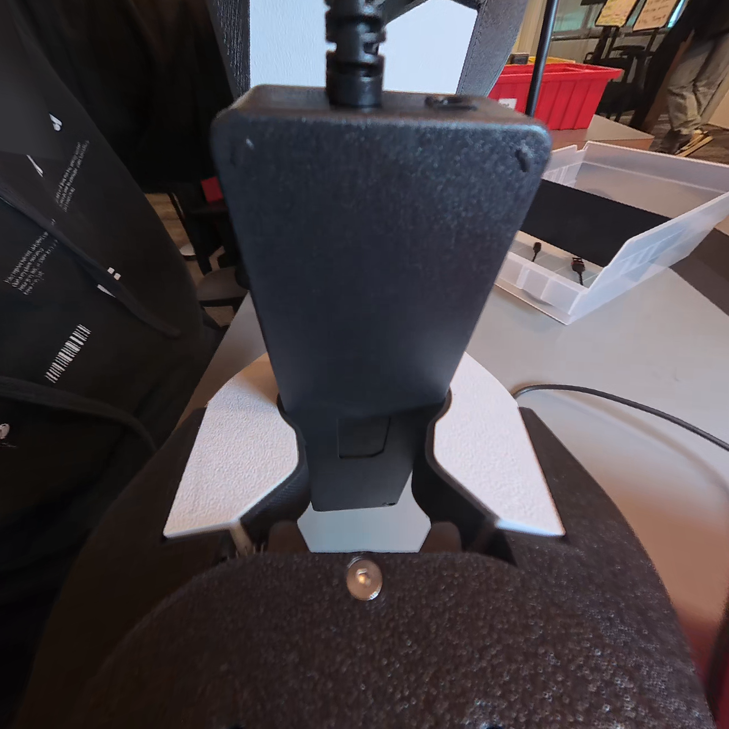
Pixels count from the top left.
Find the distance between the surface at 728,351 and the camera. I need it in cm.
Roughly 29.8 cm
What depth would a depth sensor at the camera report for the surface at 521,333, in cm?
Roughly 32.7 cm
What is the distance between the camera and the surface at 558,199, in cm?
Roughly 40.7 cm
